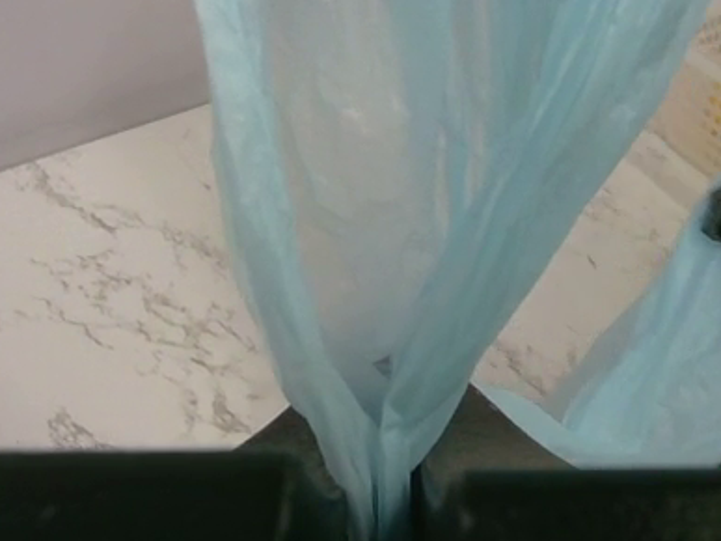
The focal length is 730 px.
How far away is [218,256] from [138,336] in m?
0.079

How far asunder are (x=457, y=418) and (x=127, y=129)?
55.8cm

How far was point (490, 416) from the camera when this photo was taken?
9.3 cm

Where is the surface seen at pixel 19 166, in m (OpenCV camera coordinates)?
(-0.257, -0.079, 0.563)

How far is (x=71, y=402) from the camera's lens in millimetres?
441

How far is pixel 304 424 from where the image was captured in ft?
0.301

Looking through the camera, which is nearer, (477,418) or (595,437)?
(477,418)

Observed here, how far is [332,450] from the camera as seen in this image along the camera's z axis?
0.083 meters

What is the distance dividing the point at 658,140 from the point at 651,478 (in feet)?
2.098

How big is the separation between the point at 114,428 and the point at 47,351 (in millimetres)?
72

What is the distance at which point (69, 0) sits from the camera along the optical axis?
0.519 m

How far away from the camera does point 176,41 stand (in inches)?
23.11

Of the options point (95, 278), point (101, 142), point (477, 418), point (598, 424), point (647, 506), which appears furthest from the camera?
point (101, 142)

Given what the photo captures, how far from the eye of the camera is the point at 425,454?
0.081 meters

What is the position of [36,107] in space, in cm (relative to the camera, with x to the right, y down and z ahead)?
(-24.6, -12.4, 56.2)

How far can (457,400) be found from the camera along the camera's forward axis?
0.099 meters

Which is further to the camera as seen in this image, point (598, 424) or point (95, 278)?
point (95, 278)

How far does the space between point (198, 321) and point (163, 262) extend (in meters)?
0.059

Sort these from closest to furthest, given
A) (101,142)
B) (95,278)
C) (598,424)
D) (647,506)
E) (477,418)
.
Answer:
(647,506) → (477,418) → (598,424) → (95,278) → (101,142)

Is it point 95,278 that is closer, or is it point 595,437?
point 595,437

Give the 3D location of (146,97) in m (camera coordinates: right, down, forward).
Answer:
(-0.176, -0.142, 0.606)

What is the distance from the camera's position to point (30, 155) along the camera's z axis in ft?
1.883

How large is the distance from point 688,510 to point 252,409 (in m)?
0.422
